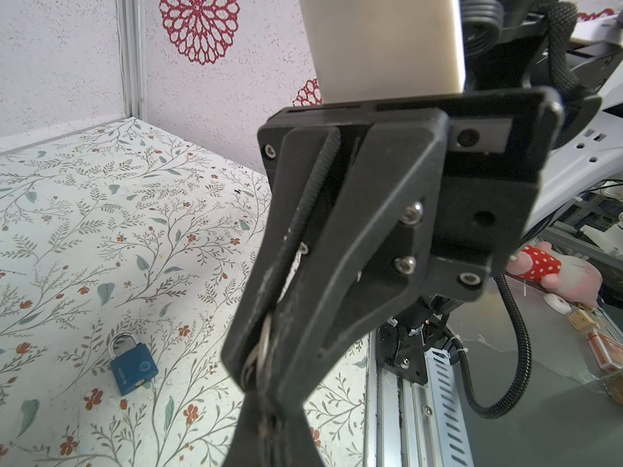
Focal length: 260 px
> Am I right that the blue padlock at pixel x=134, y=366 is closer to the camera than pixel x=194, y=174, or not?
Yes
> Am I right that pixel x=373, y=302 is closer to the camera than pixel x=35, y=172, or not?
Yes
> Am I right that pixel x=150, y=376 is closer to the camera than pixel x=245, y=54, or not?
Yes
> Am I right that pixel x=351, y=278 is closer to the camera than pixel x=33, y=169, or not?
Yes
